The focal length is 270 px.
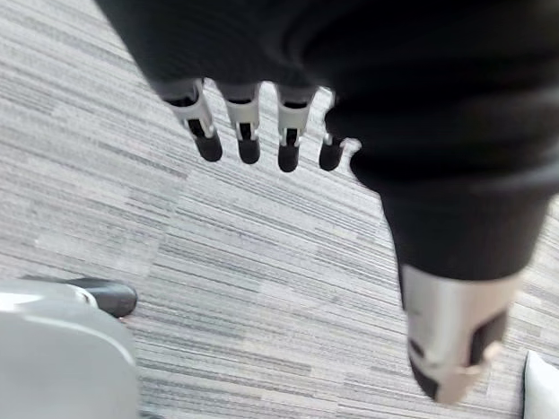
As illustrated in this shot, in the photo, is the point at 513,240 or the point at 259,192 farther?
the point at 259,192

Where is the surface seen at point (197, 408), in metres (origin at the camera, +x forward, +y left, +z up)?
(0.517, 0.157, -0.383)

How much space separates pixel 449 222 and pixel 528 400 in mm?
1125

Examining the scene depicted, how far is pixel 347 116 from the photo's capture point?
5.3 cm

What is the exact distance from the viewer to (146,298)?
1.686ft

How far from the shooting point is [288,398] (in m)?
0.568

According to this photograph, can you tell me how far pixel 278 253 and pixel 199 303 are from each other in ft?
0.623

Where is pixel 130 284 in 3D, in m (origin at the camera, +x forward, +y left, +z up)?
(0.509, 0.277, -0.141)

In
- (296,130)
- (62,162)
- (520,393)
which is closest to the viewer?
(296,130)

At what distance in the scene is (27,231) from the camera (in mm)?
473

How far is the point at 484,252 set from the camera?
0.217 feet

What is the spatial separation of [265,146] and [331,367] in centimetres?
52.2

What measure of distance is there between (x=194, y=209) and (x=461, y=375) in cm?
52.8

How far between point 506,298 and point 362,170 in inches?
2.18

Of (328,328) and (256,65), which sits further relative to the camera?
(328,328)

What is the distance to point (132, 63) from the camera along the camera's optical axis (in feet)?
1.825

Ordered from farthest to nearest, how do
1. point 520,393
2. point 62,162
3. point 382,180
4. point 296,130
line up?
point 520,393
point 62,162
point 296,130
point 382,180

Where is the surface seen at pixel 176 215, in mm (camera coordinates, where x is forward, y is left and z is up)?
(545, 206, -13)

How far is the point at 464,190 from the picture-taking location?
0.062m

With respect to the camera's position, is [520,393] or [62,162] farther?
[520,393]

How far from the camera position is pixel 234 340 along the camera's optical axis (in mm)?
550

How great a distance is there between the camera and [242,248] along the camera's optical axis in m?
0.575

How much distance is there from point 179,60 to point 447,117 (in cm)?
6.3
